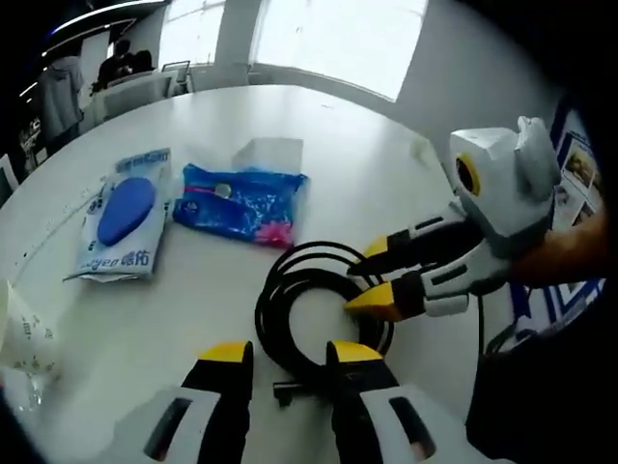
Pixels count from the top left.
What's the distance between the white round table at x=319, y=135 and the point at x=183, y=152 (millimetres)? 274 mm
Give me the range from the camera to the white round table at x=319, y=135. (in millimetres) 395 mm
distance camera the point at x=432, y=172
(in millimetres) 427 mm
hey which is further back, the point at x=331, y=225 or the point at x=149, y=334 The point at x=331, y=225
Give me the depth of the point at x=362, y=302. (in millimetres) 149 mm
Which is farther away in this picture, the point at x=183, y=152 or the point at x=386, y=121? The point at x=386, y=121
